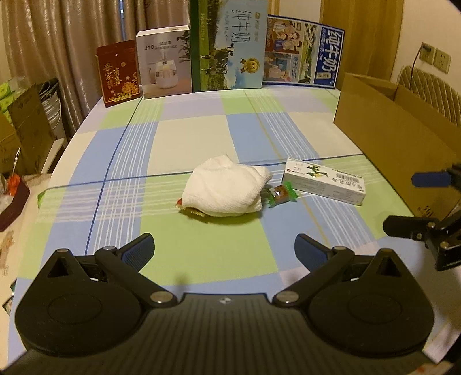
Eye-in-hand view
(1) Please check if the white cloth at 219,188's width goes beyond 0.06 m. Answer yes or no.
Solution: Yes
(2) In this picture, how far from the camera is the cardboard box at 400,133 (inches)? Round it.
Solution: 10
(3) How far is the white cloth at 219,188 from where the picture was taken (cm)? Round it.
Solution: 24
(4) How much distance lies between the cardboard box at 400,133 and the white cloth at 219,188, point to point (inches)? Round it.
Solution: 12
